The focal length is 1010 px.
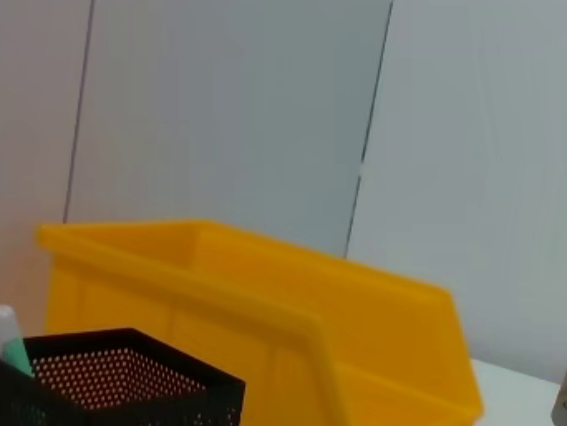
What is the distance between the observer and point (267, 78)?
2.617 feet

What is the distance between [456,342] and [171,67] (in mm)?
273

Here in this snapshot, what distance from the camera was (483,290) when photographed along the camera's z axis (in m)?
0.94

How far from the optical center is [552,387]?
2.856 ft

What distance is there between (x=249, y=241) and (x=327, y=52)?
0.935ft

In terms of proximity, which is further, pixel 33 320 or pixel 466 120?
pixel 466 120

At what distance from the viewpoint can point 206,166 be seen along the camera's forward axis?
29.52 inches

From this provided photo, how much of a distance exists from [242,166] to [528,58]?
297 mm

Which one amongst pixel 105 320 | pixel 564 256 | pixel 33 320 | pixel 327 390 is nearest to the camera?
pixel 327 390

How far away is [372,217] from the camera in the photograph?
985 millimetres

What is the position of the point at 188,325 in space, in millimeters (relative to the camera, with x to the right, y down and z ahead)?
(-47, 56, 504)

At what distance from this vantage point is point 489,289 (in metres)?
0.94

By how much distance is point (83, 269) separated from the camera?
1.773 ft

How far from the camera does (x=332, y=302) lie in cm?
60.7

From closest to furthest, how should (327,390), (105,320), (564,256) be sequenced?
(327,390) < (105,320) < (564,256)

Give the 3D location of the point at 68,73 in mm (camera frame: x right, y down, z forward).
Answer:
(-125, -81, 608)

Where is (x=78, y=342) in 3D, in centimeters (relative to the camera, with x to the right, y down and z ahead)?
(-8.2, 5.2, 41.2)

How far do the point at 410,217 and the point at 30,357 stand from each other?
61.4 cm

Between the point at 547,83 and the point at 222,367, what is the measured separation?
0.53 meters

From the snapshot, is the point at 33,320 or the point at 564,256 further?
the point at 564,256

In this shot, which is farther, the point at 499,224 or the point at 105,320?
the point at 499,224

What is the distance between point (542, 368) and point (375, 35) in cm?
34.7

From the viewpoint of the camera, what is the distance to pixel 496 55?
3.027 feet
